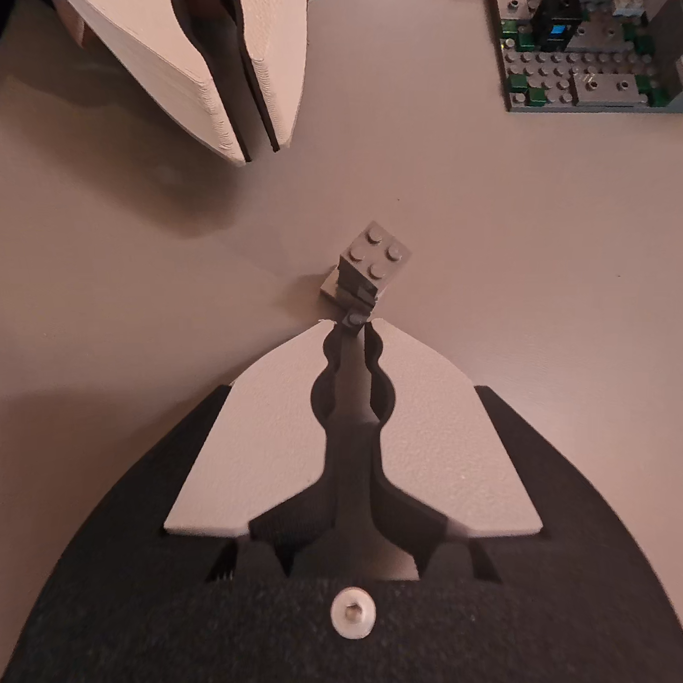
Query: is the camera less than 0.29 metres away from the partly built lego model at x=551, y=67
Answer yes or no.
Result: yes
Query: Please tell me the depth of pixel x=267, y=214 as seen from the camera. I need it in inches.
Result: about 6.6 inches
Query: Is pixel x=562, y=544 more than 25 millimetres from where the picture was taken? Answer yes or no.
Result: yes
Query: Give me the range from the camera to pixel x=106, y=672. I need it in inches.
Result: about 1.8 inches
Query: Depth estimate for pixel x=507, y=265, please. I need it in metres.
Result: about 0.167 metres
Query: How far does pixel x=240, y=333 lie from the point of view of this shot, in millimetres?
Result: about 154 millimetres
